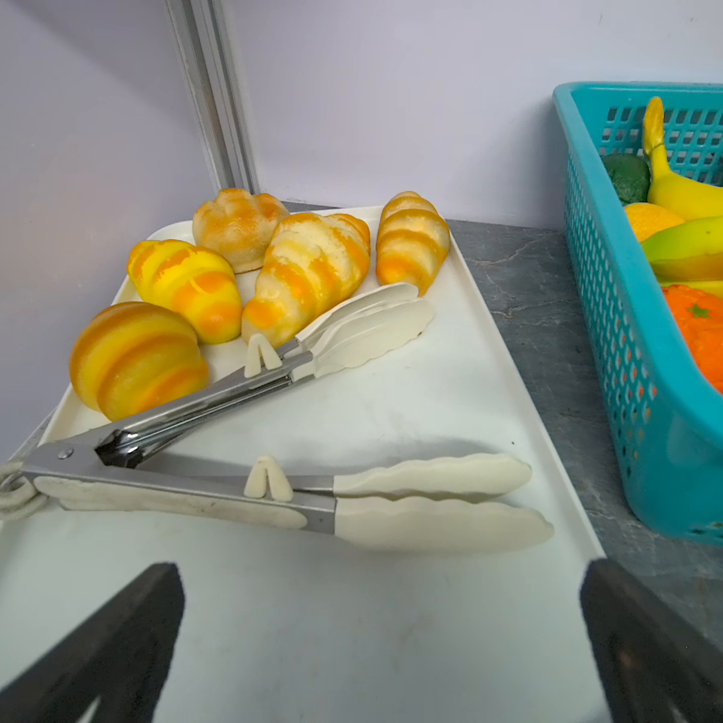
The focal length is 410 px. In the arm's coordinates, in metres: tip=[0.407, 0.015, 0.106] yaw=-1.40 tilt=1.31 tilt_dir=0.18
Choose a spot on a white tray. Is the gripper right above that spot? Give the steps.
White tray: pixel (324, 631)
Spot straight below the gripper: (373, 689)
Error right in the image ~ -0.020 m
Error up in the image ~ 0.019 m
Image right, in the arm's axes = (cos(yaw), sin(yaw)) = (cos(-1.40), sin(-1.40)) = (0.170, -0.985)
Image up, in the arm's axes = (-sin(yaw), cos(yaw)) = (0.985, 0.170)
Move = error right * image right + error up * image up = -0.020 * (0.170, -0.985) + 0.019 * (0.985, 0.170) = (0.015, 0.023) m
Target = tip + move = (0.407, 0.015) + (0.015, 0.023) = (0.422, 0.038) m
Distance to move = sqrt(0.015**2 + 0.023**2) = 0.027 m
Lined up (within 0.02 m)? 0.027 >= 0.02, so no
